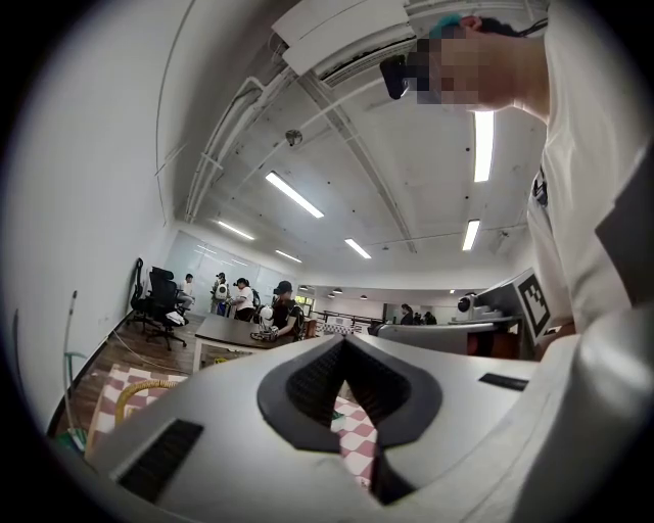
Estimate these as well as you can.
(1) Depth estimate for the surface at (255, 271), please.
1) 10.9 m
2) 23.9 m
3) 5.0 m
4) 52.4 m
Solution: 3
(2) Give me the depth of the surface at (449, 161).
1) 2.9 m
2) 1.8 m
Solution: 2
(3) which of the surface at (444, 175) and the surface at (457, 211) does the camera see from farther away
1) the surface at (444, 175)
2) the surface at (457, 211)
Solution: 2
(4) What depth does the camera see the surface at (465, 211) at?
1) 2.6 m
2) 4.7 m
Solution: 1
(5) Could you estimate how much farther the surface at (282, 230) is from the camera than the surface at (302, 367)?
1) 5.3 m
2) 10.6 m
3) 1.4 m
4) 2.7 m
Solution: 1
